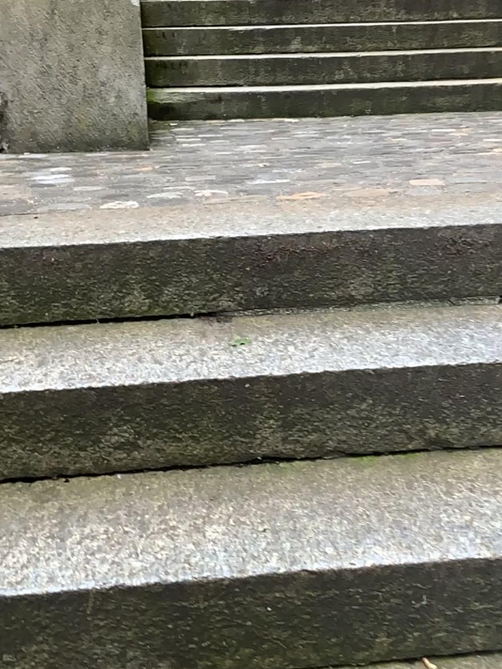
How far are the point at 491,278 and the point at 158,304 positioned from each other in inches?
26.7

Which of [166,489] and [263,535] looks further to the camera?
[166,489]

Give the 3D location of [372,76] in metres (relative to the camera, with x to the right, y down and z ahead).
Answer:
(0.64, -1.35, 4.60)

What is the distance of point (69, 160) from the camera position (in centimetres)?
279

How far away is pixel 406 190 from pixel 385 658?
1.13 meters

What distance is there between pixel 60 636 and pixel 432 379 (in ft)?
2.33

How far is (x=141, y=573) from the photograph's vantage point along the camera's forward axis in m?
1.32

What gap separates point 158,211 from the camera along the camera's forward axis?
1975mm

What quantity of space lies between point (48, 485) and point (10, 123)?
1893mm

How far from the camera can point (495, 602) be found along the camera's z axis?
1.35m

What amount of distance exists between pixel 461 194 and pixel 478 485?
2.69 feet

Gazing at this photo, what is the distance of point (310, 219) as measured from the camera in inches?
71.8

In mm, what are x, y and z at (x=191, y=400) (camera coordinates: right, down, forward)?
(-99, 110, 1539)

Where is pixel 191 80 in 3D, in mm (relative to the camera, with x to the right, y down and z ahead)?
(-318, -1348, 4708)

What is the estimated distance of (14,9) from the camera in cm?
301

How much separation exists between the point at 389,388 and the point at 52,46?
206 centimetres

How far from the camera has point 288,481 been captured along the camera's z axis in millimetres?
1529

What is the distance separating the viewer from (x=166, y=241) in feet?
5.81

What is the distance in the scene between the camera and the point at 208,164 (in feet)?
8.69
